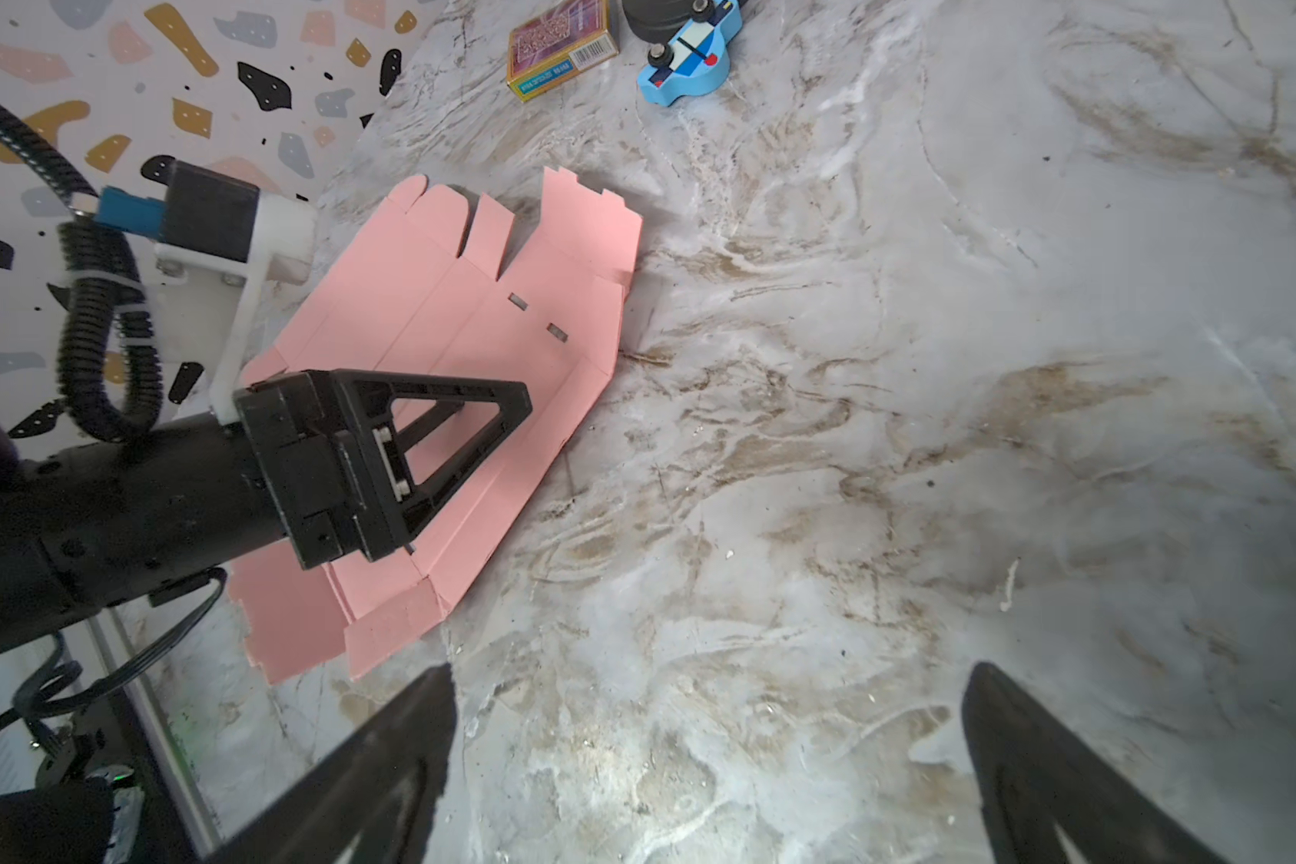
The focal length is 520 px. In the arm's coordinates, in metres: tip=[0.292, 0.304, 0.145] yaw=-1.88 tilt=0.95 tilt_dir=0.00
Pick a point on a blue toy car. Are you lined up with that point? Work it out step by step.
Blue toy car: at (692, 51)
Where the gripper would land if lowered straight down: (829, 666)
Gap right in the picture ≈ -0.050 m
Gap up in the picture ≈ 0.330 m
Picture right, in the arm's axes = (cos(yaw), sin(yaw)) = (cos(-1.88), sin(-1.88)) = (-0.304, -0.953)
Picture up, in the arm's axes = (-sin(yaw), cos(yaw)) = (0.953, -0.304)
Move = gap right * picture right + gap up * picture up = -0.050 * (-0.304, -0.953) + 0.330 * (0.953, -0.304) = (0.330, -0.053) m
Goal = tip + move = (0.292, 0.304) + (0.330, -0.053) = (0.622, 0.251) m
Length of the move = sqrt(0.330^2 + (-0.053)^2) = 0.334 m
Lined up (within 0.02 m)? 0.334 >= 0.02, so no
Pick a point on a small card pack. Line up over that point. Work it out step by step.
Small card pack: at (563, 39)
Where the gripper would land if lowered straight down: (829, 666)
Gap right in the picture ≈ -0.153 m
Gap up in the picture ≈ 0.394 m
Picture right, in the arm's axes = (cos(yaw), sin(yaw)) = (cos(-1.88), sin(-1.88)) = (-0.304, -0.953)
Picture up, in the arm's axes = (-sin(yaw), cos(yaw)) = (0.953, -0.304)
Move = gap right * picture right + gap up * picture up = -0.153 * (-0.304, -0.953) + 0.394 * (0.953, -0.304) = (0.422, 0.026) m
Goal = tip + move = (0.292, 0.304) + (0.422, 0.026) = (0.714, 0.330) m
Length of the move = sqrt(0.422^2 + 0.026^2) = 0.423 m
Lined up to begin with (within 0.02 m)? 0.423 >= 0.02, so no
